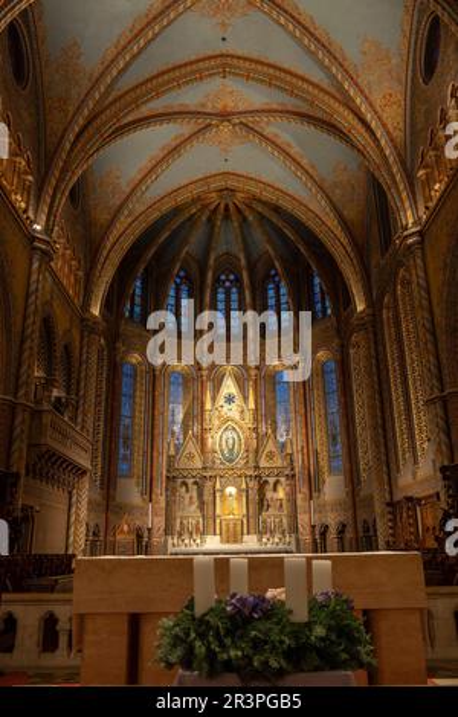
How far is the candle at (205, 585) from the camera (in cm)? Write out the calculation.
Opposite edges: (202, 556), (201, 614)
Physical size ≈ 27.2 cm
Size in pixels = sqrt((202 - 201)^2 + (614 - 556)^2) = 58 px
Focal length ≈ 570 px
Depth = focal length * physical size / size in pixels = 570 * 27.2 / 58 = 267.3 cm
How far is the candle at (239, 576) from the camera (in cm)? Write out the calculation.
Opposite edges: (238, 557), (239, 594)
Physical size ≈ 17.9 cm
Size in pixels = sqrt((239 - 238)^2 + (594 - 557)^2) = 37 px
Depth = focal length * physical size / size in pixels = 570 * 17.9 / 37 = 275.8 cm
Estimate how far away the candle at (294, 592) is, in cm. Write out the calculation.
Opposite edges: (295, 556), (297, 621)
Physical size ≈ 29.8 cm
Size in pixels = sqrt((297 - 295)^2 + (621 - 556)^2) = 65 px
Depth = focal length * physical size / size in pixels = 570 * 29.8 / 65 = 261.3 cm
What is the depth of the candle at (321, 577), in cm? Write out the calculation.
Opposite edges: (321, 559), (322, 593)
Physical size ≈ 16.9 cm
Size in pixels = sqrt((322 - 321)^2 + (593 - 559)^2) = 34 px
Depth = focal length * physical size / size in pixels = 570 * 16.9 / 34 = 283.3 cm
